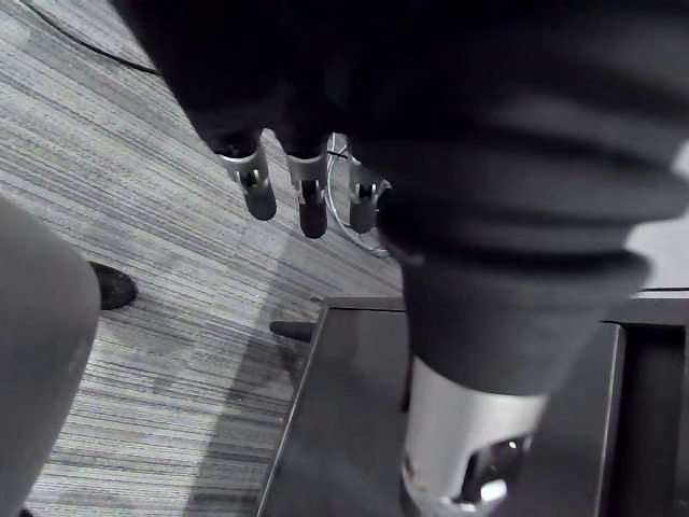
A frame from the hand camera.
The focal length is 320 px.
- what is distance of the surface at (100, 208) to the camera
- ~18.9 in
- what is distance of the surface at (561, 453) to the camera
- ~7.5 in
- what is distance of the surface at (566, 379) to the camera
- ~7.9 in
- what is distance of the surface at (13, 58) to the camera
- ~17.0 in
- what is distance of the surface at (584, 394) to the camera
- ~7.6 in
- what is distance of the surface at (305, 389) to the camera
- ~17.9 in
